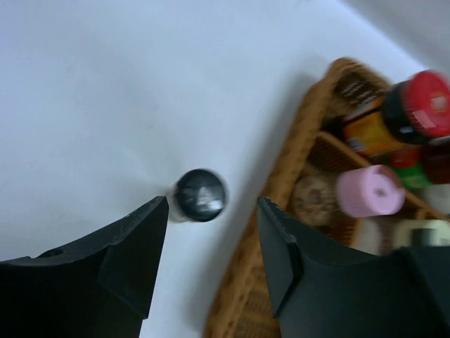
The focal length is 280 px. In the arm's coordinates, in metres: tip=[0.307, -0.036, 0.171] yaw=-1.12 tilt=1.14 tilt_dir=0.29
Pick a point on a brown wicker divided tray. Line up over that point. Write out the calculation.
Brown wicker divided tray: pixel (232, 318)
Going straight down, the gripper lands at: (186, 212)
Offset right in the image ≈ 0.054 m
Offset up in the image ≈ -0.088 m
Image right, in the arm's axes = (cos(yaw), sin(yaw)) = (cos(-1.12), sin(-1.12)) = (0.436, -0.900)
Image up, in the arm's axes = (-sin(yaw), cos(yaw)) = (0.900, 0.436)
Move = offset right × image right + offset up × image up = 0.054 × (0.436, -0.900) + (-0.088) × (0.900, 0.436) = (-0.056, -0.087) m
New position = tip + move = (0.307, -0.036) + (-0.056, -0.087) = (0.251, -0.123) m
Length of the move = √((-0.056)² + (-0.087)²) = 0.103 m
Lined up before moving (within 0.02 m)? 0.103 ≥ 0.02, so no
